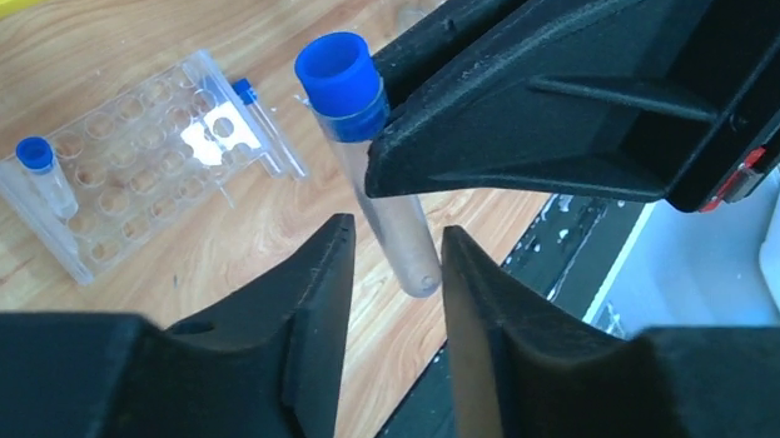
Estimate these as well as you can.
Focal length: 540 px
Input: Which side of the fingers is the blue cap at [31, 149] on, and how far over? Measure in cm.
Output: 16.0 left
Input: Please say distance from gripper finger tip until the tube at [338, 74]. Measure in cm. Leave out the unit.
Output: 7.1
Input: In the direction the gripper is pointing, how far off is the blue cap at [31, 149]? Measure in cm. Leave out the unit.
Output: 7.0
